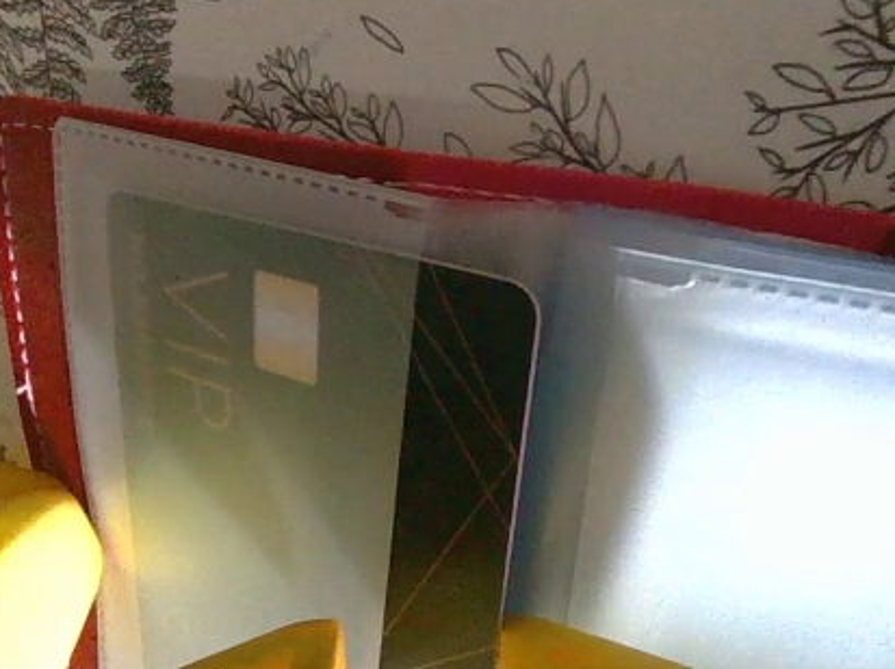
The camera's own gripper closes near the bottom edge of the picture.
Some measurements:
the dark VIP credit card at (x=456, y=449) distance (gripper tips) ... 2.8 centimeters
